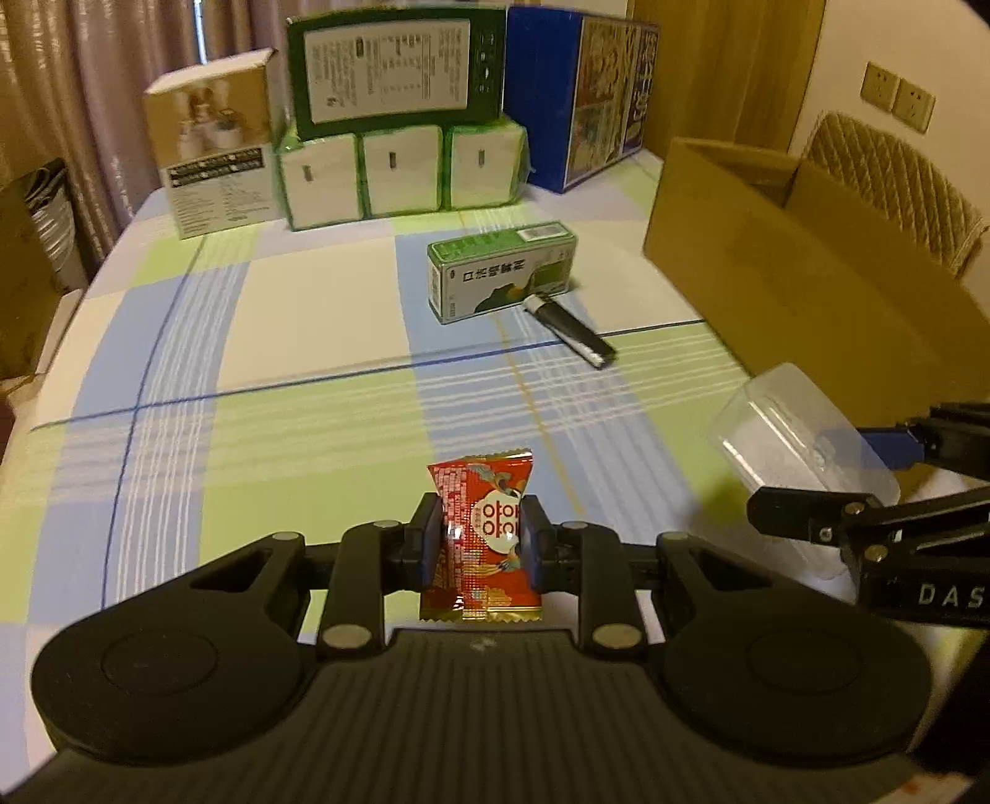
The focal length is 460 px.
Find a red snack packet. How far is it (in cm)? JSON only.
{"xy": [479, 582], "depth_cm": 14.5}
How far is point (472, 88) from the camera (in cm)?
38.2
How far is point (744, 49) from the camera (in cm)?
58.5
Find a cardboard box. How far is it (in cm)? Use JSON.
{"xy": [579, 73], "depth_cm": 40.7}
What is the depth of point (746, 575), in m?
0.074
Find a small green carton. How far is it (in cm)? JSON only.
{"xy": [482, 272], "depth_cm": 33.2}
